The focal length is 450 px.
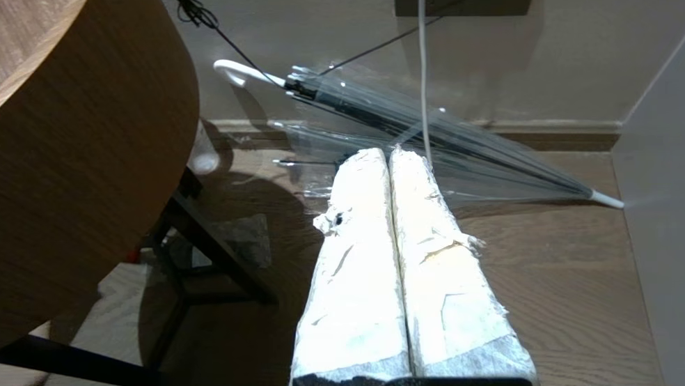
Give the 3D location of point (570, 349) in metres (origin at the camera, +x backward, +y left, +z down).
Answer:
(-0.672, -0.339, 0.233)

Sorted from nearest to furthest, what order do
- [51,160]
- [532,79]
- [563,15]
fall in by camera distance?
[51,160] < [563,15] < [532,79]

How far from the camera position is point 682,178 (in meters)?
0.594

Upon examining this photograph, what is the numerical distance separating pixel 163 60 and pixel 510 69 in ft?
1.732

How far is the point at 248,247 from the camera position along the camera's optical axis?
2.581 feet

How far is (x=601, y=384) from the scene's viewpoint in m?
0.648

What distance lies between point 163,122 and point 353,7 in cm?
36.6

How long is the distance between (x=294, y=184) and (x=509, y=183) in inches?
14.84

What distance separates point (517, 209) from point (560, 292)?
0.490ft

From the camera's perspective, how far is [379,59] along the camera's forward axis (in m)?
0.681

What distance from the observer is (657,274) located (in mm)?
652

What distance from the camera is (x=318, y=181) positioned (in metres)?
0.832

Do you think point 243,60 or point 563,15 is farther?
point 243,60

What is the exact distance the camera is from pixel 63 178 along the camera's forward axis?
25.8 centimetres

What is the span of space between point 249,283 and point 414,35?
412 millimetres

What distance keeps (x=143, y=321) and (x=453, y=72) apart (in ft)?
2.081

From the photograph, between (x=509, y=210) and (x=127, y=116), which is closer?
(x=127, y=116)

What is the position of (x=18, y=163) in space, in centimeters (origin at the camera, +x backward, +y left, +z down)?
(-23.5, 16.7, -1.5)

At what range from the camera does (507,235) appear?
0.758m

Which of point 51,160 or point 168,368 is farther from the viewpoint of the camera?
point 168,368

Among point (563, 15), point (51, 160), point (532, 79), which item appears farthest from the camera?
point (532, 79)

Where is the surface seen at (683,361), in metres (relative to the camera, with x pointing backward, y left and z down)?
(-0.592, -0.448, 0.221)

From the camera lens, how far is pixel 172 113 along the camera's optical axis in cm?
33.8
